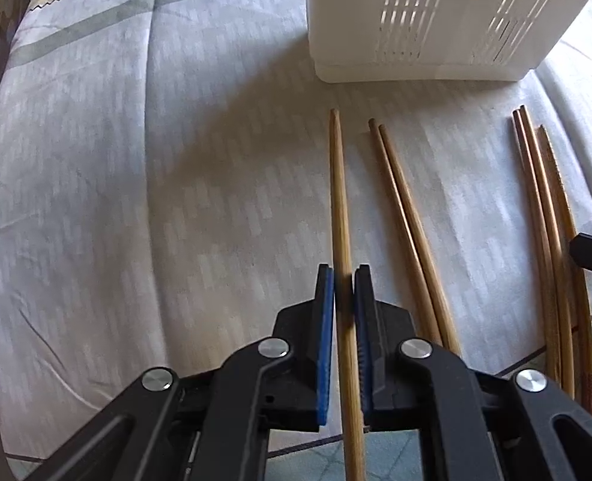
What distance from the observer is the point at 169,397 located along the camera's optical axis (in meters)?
0.07

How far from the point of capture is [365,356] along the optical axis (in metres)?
0.09

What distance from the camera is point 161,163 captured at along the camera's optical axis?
0.595 ft

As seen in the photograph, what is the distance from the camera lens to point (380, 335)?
9.2cm

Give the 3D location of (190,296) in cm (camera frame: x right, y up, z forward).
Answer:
(-4.9, -2.7, 16.6)

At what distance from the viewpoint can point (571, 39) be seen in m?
0.19

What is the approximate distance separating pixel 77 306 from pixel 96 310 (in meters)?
0.01

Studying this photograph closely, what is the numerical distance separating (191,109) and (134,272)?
0.09 metres

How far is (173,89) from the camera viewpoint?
191 mm

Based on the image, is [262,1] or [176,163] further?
[262,1]

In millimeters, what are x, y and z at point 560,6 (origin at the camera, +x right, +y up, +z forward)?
(120, 104, 111)

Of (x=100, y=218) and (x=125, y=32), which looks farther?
(x=125, y=32)

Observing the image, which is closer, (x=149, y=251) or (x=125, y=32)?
(x=149, y=251)

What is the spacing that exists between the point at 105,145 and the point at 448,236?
19.0 cm

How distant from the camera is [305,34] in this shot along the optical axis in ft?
0.64

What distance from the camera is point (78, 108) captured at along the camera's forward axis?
194 millimetres

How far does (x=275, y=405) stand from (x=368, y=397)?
20 mm
